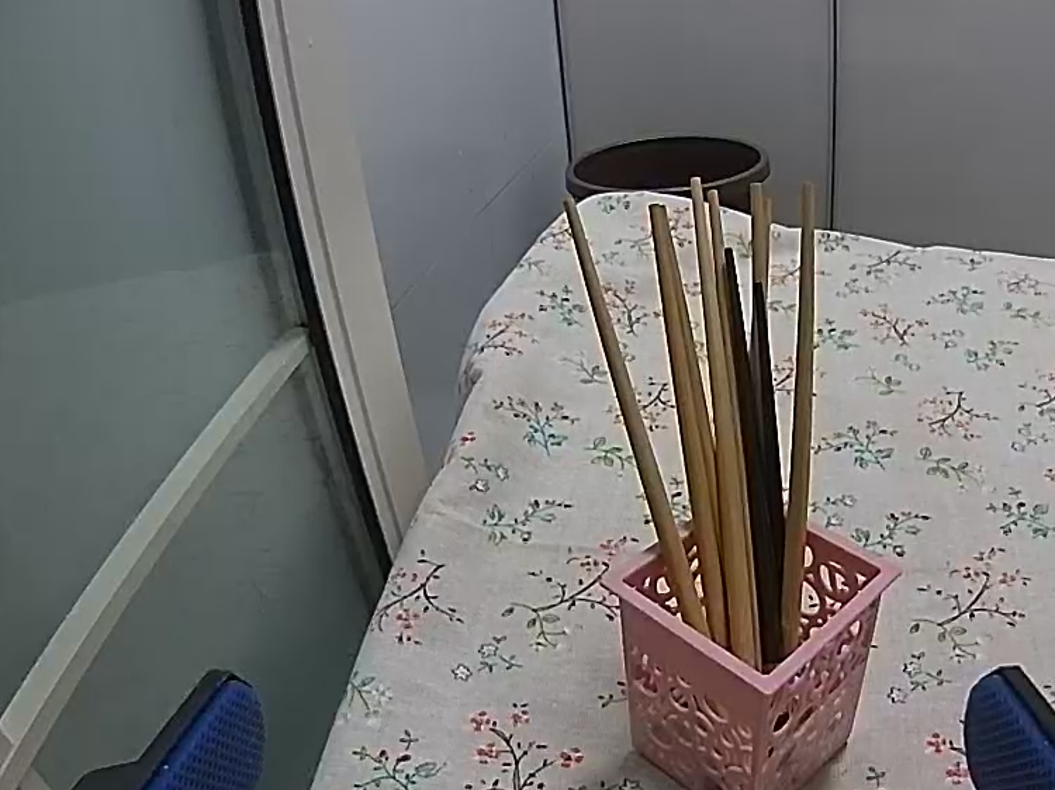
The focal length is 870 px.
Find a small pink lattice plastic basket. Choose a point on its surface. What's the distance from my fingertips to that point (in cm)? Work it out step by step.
Where the fingertips would meet: at (617, 667), depth ≈ 13.1 cm
Small pink lattice plastic basket: at (740, 735), depth ≈ 28.5 cm
Forward = object depth − fingertip depth = 28.5 − 13.1 = 15.4 cm
Right of the fingertips ≈ 4.2 cm
Down from the fingertips ≈ 6.6 cm
Total distance = √(forward² + right² + down²) = √(15.4² + 4.2² + 6.6²) = 17.3 cm
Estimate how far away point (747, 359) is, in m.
0.33
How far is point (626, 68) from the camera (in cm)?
118.9
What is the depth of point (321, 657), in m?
0.45
